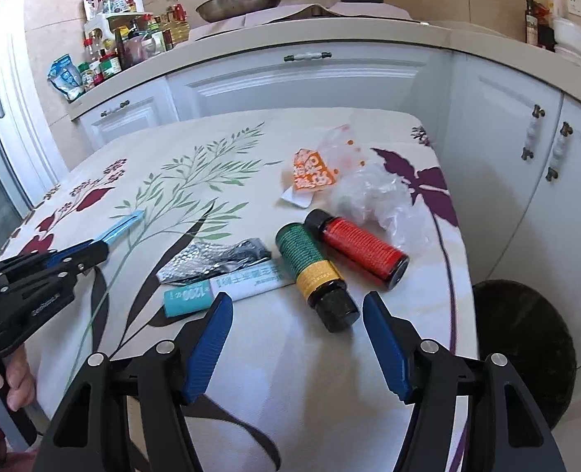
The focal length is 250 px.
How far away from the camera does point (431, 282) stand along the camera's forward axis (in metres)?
0.138

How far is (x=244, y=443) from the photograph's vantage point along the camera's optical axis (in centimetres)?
9.0

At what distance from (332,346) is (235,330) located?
5.5 centimetres

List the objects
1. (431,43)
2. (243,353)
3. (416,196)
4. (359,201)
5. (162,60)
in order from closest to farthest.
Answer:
(243,353) < (359,201) < (416,196) < (431,43) < (162,60)

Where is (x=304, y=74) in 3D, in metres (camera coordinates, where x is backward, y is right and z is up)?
(-0.568, 0.032, 0.420)

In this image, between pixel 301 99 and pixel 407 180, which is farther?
pixel 301 99

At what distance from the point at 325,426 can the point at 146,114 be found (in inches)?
32.57

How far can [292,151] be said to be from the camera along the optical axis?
0.285m

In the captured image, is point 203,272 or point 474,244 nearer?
point 203,272

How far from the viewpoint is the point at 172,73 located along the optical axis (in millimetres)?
544

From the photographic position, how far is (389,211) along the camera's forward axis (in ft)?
0.501

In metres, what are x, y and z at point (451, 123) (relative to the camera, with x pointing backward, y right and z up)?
(-0.603, 0.486, 0.343)

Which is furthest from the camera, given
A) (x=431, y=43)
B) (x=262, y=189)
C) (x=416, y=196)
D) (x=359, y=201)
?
(x=431, y=43)

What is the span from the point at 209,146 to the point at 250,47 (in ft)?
1.242

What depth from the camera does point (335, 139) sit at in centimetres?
19.1

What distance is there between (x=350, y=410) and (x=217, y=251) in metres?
0.127

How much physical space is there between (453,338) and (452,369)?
6.6cm

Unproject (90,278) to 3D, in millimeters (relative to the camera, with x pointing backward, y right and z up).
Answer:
(-182, -188, -40)

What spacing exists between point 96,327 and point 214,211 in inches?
5.71

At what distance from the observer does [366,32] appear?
0.460 meters

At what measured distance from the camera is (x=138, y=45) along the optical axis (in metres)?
0.538

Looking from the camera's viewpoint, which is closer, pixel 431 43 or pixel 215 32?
pixel 431 43

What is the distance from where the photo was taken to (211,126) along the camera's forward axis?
412 mm
